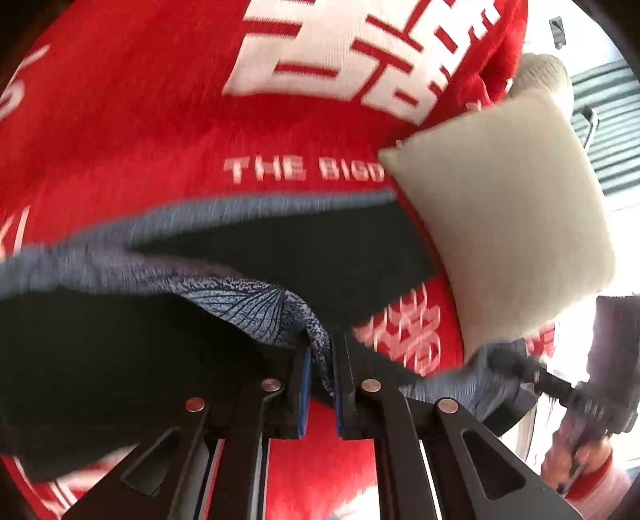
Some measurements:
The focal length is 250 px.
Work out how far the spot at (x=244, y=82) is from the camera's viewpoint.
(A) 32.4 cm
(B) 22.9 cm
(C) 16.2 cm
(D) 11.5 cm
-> C
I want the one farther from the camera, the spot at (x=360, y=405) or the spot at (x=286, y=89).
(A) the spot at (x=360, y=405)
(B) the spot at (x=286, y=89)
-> B
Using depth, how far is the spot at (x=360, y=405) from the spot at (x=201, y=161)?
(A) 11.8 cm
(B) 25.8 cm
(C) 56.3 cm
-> B
